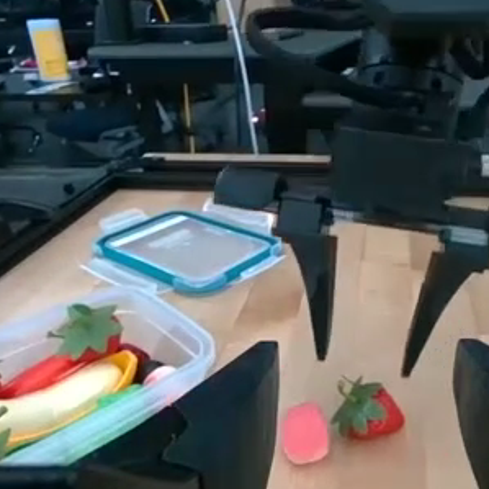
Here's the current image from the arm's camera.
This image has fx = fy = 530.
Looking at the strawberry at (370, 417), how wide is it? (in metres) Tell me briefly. The true width of the strawberry at (370, 417) is 0.035m.
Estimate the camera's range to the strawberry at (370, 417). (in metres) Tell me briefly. The strawberry at (370, 417) sits 0.294m from the camera.
